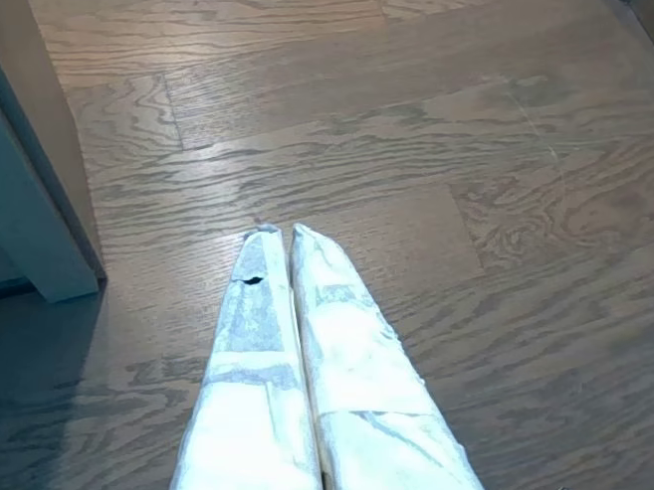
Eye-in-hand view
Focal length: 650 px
Euclidean point (x=7, y=347)–point (x=209, y=191) (cm):
30.9
3D dist point (x=78, y=140) to point (x=286, y=218) (cm):
29.3
point (x=157, y=454) z-depth (cm):
66.7
point (x=466, y=419) depth (from camera) (cm):
72.9
true distance point (x=606, y=482) to point (x=157, y=454) (cm):
48.0
